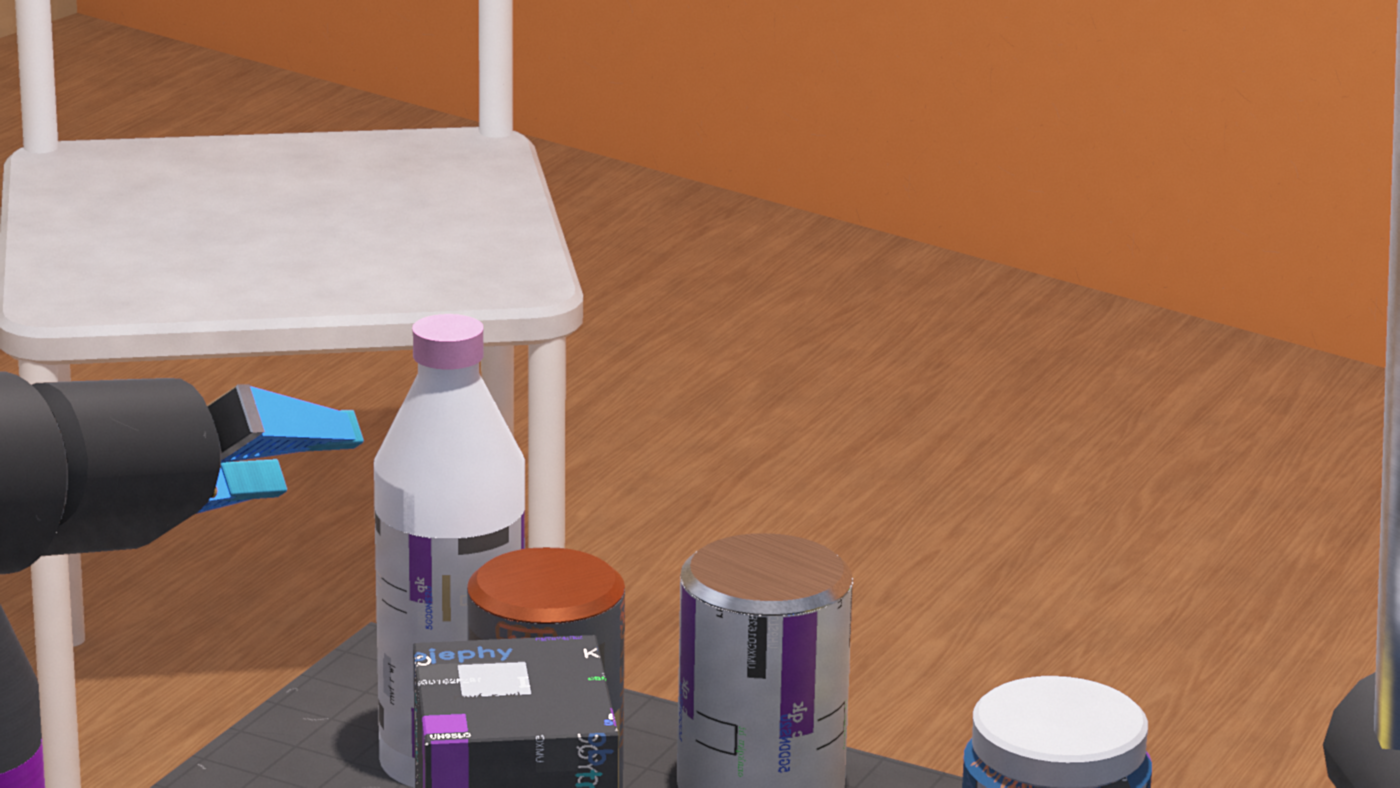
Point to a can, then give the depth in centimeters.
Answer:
[763, 664], 155.9 centimeters

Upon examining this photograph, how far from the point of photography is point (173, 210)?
2.935 m

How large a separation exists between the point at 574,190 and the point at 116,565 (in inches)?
42.49

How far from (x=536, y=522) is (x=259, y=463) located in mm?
1592

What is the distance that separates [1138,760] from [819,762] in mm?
215

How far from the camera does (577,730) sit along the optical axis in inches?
49.87

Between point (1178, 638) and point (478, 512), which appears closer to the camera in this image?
point (478, 512)

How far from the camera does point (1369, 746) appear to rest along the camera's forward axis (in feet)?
4.670

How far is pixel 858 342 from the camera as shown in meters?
3.903

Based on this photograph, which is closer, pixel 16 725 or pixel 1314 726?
pixel 16 725

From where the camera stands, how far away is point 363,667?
1725 mm

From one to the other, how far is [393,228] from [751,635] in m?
1.398

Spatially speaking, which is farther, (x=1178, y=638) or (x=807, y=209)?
(x=807, y=209)

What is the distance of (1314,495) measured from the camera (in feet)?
11.715

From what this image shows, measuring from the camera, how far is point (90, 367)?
3.805m

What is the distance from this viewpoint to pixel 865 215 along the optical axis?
4.212 metres

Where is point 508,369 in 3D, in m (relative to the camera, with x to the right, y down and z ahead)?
(-0.166, -0.021, 3.196)

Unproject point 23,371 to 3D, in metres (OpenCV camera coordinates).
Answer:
(-0.500, -0.017, 2.725)
